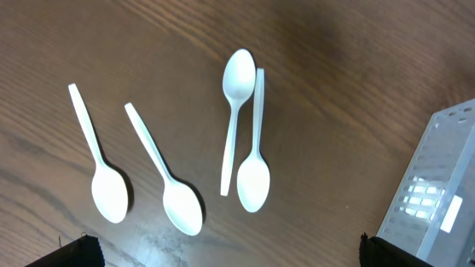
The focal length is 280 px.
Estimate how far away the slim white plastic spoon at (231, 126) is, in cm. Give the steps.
True size ≈ 16.8 cm
Edges: (220, 193), (244, 49)
Size in the image = √((244 - 220)² + (193 - 49)²) = 146 px
Distance = focal length × true size / size in the image = 280 × 16.8 / 146 = 32.2 cm
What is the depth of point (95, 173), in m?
0.312
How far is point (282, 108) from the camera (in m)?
0.333
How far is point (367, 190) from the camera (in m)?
0.332
